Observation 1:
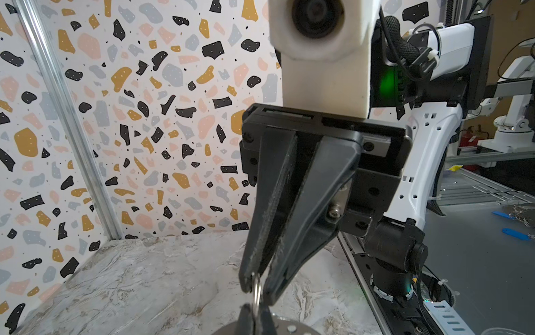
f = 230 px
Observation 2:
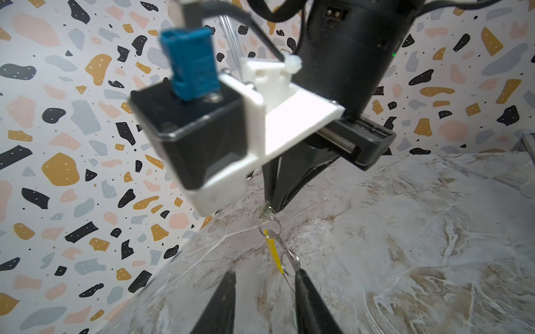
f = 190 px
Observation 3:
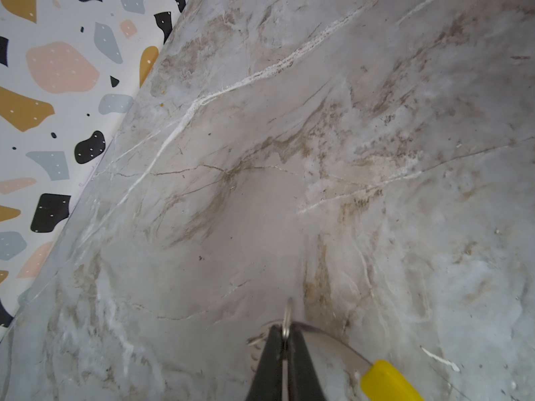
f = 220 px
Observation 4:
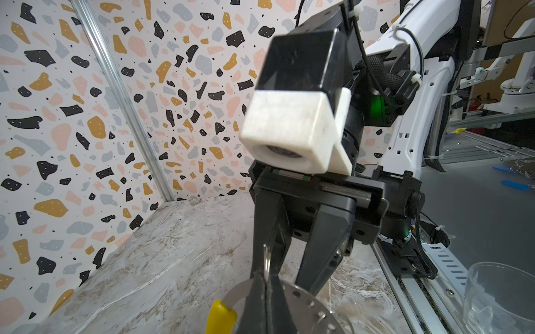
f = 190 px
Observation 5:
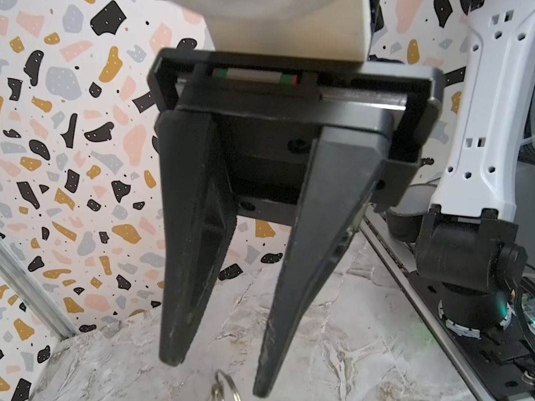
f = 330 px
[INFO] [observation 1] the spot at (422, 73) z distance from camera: 22.8 cm
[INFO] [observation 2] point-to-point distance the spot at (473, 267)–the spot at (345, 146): 34.9 cm
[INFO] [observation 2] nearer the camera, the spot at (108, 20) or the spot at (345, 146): the spot at (345, 146)
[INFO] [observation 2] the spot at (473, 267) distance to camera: 27.8 cm
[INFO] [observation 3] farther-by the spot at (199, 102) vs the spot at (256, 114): 4.1 cm
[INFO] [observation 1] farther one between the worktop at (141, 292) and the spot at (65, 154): the spot at (65, 154)
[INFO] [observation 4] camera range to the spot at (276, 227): 12.6 cm
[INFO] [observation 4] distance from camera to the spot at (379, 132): 63.7 cm
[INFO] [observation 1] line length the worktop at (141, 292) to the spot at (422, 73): 60.8 cm
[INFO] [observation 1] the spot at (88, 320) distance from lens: 42.3 cm
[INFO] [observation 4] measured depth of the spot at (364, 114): 20.2 cm
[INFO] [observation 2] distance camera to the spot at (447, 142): 52.2 cm
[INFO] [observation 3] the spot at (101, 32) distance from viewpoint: 30.5 cm
